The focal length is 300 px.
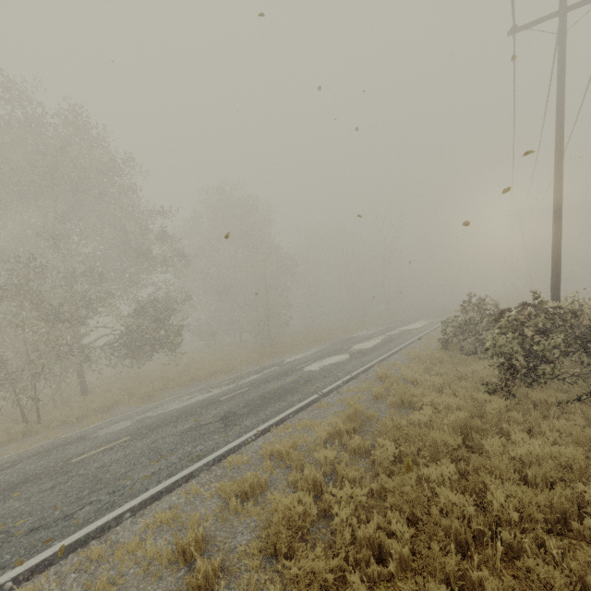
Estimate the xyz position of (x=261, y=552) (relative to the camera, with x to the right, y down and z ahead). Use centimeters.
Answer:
(-50, 385, 442)

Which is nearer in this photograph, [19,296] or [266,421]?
[266,421]

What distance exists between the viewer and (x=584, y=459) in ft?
16.5

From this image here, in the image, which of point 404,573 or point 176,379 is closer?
point 404,573

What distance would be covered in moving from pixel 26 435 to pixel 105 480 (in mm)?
8675

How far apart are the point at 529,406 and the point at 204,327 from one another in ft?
98.9

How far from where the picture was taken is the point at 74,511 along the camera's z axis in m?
5.86

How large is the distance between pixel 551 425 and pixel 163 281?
881 inches

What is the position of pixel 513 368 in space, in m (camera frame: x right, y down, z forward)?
(5.84, 1.96, 7.90)

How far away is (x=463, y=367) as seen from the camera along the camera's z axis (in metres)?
11.3

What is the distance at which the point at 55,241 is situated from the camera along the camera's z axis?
45.2 ft

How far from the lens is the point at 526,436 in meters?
6.10

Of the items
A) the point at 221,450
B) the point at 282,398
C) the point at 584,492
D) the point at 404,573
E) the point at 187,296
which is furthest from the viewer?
the point at 187,296

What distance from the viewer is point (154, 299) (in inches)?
657

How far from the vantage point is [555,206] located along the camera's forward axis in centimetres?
1008

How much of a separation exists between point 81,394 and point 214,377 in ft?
25.5

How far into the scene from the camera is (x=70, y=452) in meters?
8.84

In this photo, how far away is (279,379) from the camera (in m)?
14.0

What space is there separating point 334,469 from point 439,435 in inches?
90.4

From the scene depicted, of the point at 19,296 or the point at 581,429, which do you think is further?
the point at 19,296

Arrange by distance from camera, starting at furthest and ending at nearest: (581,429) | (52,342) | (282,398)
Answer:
(52,342) > (282,398) > (581,429)

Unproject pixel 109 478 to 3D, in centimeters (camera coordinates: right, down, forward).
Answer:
(-434, 428, 690)
